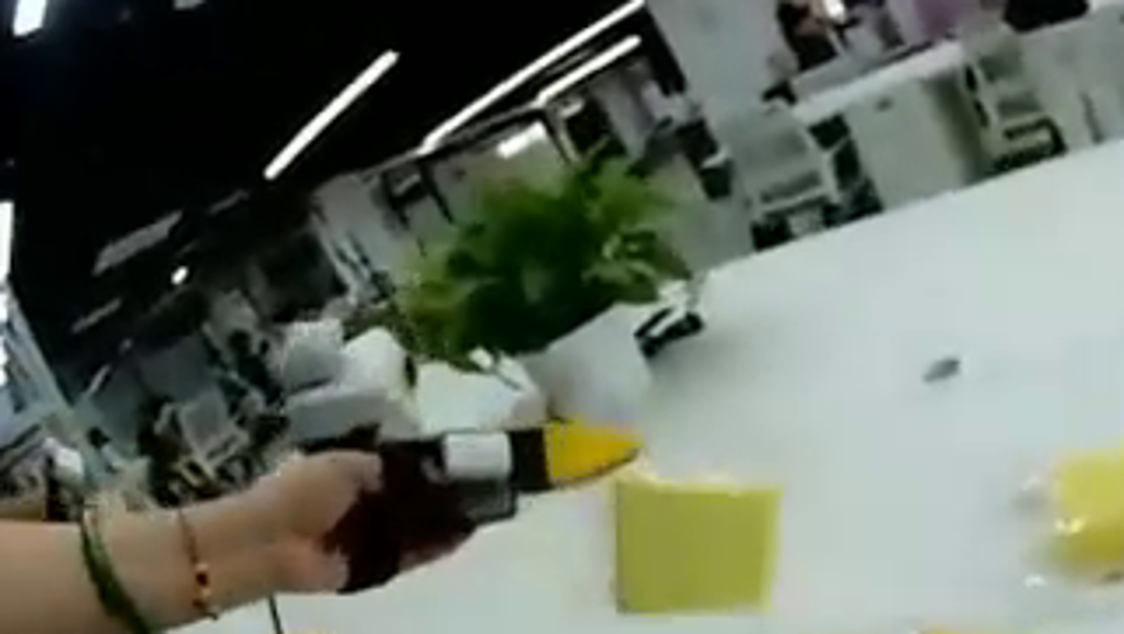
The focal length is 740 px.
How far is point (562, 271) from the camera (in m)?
0.866
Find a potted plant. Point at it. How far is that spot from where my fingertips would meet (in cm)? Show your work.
Where the fingertips would meet: at (684, 625), depth ≈ 12.8 cm
Potted plant: at (540, 281), depth ≈ 82.0 cm
Ahead = object depth − fingertip depth = 82.0 − 12.8 = 69.2 cm
Right of the fingertips ≈ -10.2 cm
Down from the fingertips ≈ -10.1 cm
Distance = √(ahead² + right² + down²) = √(69.2² + (-10.2)² + (-10.1)²) = 70.7 cm
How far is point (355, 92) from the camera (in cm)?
490.5
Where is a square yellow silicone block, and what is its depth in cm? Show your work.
Location: (698, 544)
Opposite edges: (618, 541), (775, 541)
Size in pixels = 775 − 618 = 157 px
Physical size ≈ 8.3 cm
Depth = focal length × physical size ÷ size in pixels = 740 × 8.3 ÷ 157 = 39.1 cm
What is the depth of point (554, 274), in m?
0.845
